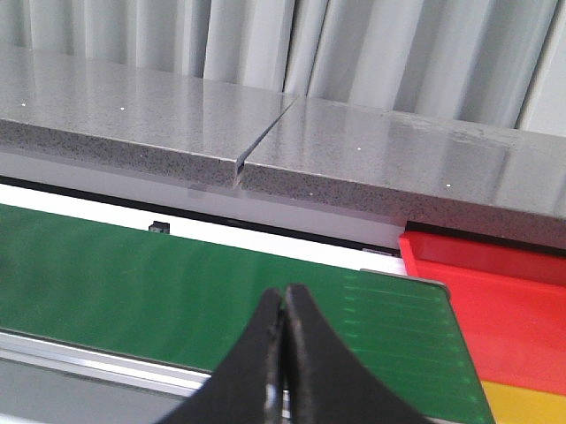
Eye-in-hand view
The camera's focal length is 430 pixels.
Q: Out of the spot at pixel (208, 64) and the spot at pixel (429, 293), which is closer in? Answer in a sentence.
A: From the camera's viewpoint, the closer of the spot at pixel (208, 64) and the spot at pixel (429, 293) is the spot at pixel (429, 293).
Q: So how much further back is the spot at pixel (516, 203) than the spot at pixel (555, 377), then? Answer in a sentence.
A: Relative to the spot at pixel (555, 377), the spot at pixel (516, 203) is further back by 14.2 centimeters.
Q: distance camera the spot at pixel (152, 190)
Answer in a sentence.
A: The distance from the camera to the spot at pixel (152, 190) is 58.7 centimeters.
